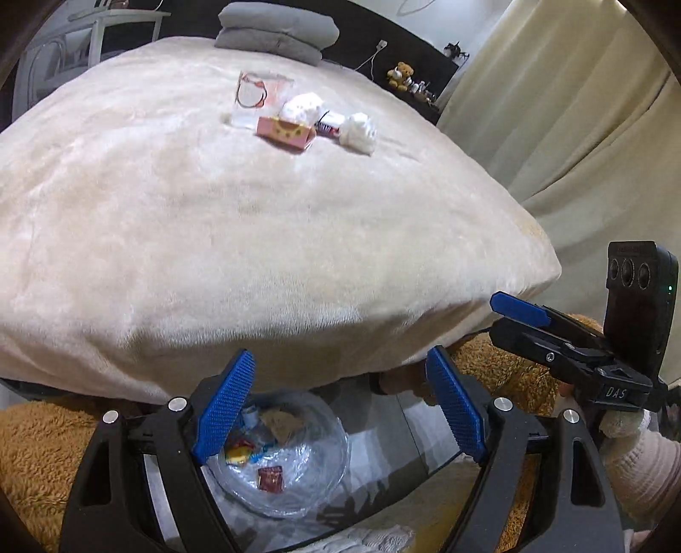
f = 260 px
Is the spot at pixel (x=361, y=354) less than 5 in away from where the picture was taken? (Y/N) N.
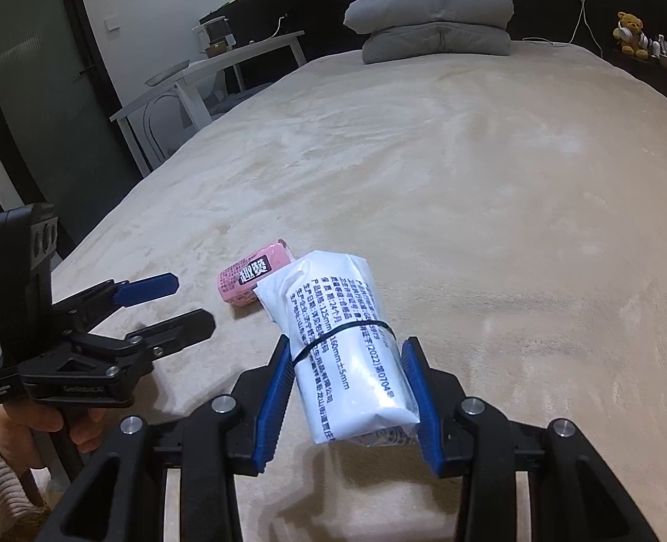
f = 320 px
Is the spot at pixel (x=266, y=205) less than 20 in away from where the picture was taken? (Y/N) Y.
